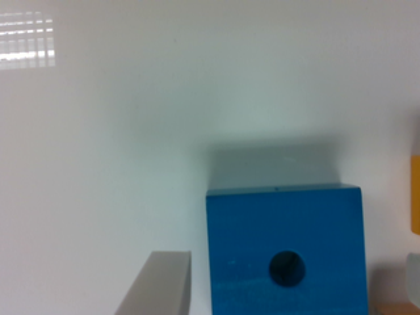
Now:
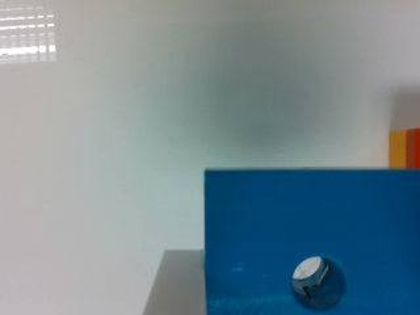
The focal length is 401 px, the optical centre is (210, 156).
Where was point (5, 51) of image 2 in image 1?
[4, 57]
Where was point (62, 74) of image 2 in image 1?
[61, 82]
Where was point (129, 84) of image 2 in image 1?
[132, 95]
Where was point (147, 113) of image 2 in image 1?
[150, 127]
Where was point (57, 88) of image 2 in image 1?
[55, 97]
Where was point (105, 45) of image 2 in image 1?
[108, 53]
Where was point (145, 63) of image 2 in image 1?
[149, 73]
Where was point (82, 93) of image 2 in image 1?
[81, 104]
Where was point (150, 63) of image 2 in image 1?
[155, 73]
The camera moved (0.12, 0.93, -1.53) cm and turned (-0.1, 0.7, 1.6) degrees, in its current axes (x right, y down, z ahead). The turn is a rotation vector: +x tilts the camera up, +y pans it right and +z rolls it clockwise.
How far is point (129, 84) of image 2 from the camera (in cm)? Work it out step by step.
Same point in image 1: (132, 95)
Lens distortion: small
Corrected for the turn = (132, 95) rotated by (0.1, -0.7, -1.6) degrees = (125, 96)
Parallax in y = 96 - 84 = 12 px
Pixels from centre = 96 - 156 = -60 px
Depth = (focal length * move down - pixels from centre * move ahead) / parallax = (401 * 0.93 - (-60) * (-1.53)) / 12 = (372.93 - 91.8) / 12 = 281.13 / 12 = 23.4 cm
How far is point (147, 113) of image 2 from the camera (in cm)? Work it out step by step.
Same point in image 1: (150, 127)
Lens distortion: small
Corrected for the turn = (150, 127) rotated by (0.1, -0.7, -1.6) degrees = (144, 128)
Parallax in y = 128 - 113 = 15 px
Pixels from centre = 128 - 156 = -28 px
Depth = (focal length * move down - pixels from centre * move ahead) / parallax = (401 * 0.93 - (-28) * (-1.53)) / 15 = (372.93 - 42.84) / 15 = 330.09 / 15 = 22.0 cm
